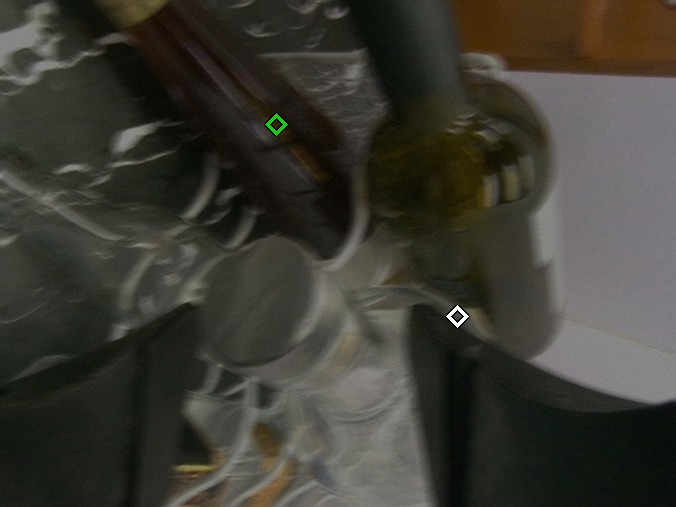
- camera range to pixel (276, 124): 22.3 centimetres.
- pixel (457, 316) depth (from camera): 20.3 centimetres.
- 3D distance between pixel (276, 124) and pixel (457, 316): 12.5 centimetres.
